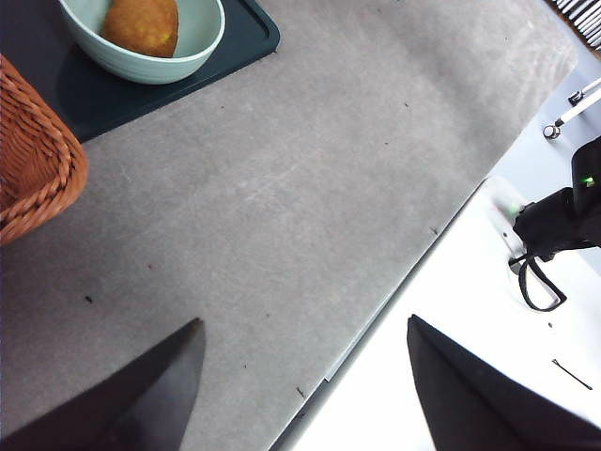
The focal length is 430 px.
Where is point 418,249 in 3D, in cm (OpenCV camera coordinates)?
(10.9, 2.3, 42.1)

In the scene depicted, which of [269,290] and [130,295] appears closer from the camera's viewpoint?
[130,295]

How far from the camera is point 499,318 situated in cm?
43.2

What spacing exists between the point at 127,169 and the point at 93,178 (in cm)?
2.4

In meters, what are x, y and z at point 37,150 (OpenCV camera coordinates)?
(-0.159, -0.044, 0.252)

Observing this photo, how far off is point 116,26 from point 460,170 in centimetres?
37.8

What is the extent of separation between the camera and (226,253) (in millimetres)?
331

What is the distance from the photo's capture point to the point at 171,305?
0.975 ft

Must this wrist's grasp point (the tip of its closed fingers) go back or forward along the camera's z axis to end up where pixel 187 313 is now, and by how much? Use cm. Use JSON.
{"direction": "forward", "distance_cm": 17.7}

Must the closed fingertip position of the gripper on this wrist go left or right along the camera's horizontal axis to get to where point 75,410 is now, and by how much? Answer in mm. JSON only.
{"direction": "left", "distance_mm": 43}

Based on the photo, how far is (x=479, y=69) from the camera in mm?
611

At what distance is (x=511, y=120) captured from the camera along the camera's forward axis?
59.4 cm

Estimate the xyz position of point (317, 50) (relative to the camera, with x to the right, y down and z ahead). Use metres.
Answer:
(0.011, -0.195, 0.473)

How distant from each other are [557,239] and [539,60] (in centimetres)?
40.0

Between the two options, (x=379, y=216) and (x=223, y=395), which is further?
(x=379, y=216)

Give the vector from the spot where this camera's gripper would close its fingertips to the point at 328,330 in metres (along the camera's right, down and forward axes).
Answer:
(0.016, 0.054, 0.220)

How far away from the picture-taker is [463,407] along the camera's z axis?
8.6 cm

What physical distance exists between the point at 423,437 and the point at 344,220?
19.1 cm

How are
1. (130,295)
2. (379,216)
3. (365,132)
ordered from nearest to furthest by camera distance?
(130,295) → (379,216) → (365,132)

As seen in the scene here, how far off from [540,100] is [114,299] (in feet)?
2.152

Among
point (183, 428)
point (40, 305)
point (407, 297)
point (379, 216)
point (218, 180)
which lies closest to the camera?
point (183, 428)

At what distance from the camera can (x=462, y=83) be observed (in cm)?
57.7

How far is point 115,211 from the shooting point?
12.01 inches

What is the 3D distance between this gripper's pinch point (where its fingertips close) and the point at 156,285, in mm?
205

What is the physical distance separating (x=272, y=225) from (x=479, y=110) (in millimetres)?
367

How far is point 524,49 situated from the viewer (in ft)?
2.300
